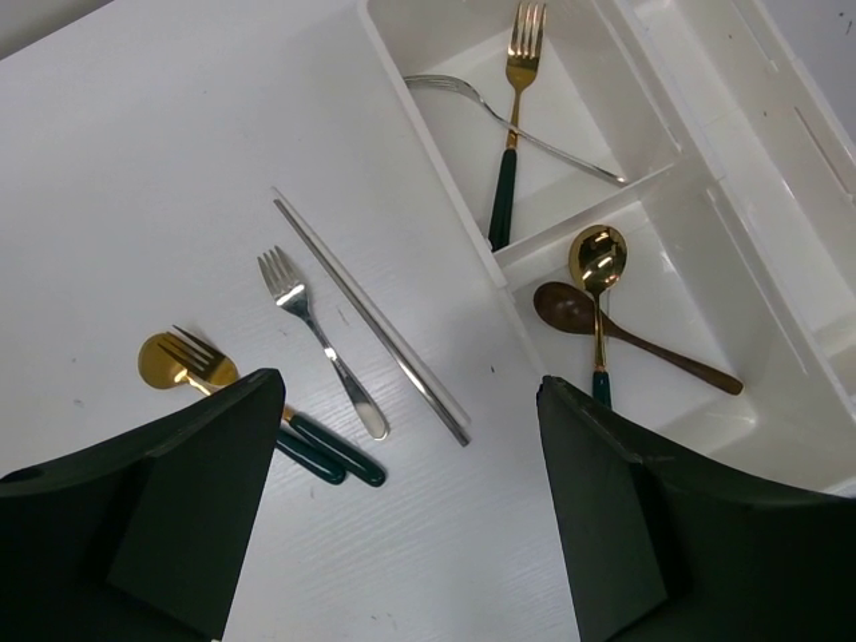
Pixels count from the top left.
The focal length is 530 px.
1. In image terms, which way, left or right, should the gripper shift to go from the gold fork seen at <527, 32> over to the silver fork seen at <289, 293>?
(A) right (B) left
B
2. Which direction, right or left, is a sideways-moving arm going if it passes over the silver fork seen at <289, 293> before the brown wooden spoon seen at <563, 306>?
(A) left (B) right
B
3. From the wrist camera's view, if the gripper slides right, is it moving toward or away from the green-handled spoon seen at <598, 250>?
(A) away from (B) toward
B
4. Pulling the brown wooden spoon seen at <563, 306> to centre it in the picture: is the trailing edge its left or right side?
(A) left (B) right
B
